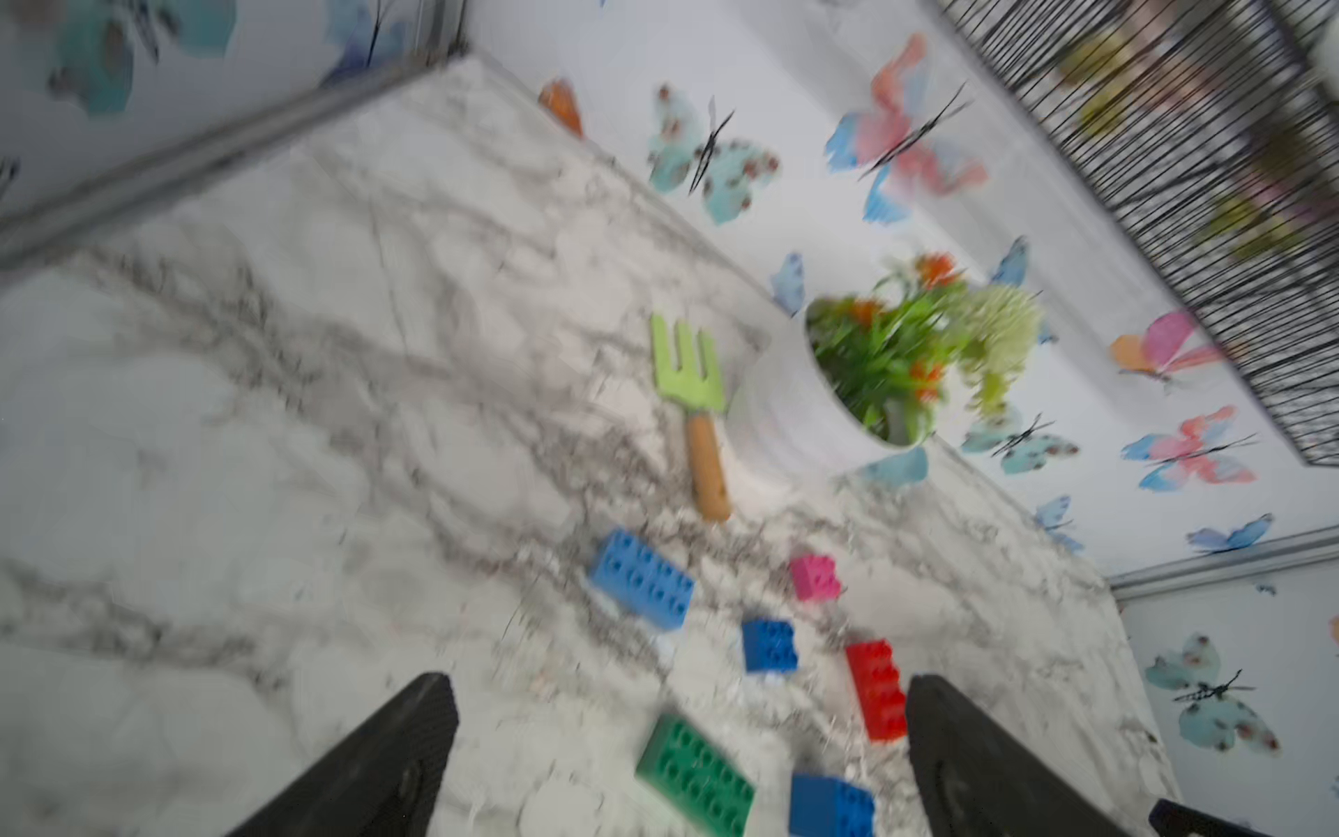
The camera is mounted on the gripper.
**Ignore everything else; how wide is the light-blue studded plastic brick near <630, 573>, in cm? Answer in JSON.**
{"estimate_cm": 3.6}

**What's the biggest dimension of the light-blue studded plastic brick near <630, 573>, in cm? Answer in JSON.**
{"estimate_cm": 6.6}

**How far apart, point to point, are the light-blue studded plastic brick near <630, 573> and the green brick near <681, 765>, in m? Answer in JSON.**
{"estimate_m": 0.099}

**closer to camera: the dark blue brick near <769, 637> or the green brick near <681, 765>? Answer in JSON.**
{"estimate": "green brick"}

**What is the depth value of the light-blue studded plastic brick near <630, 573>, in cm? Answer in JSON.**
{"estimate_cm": 29.0}

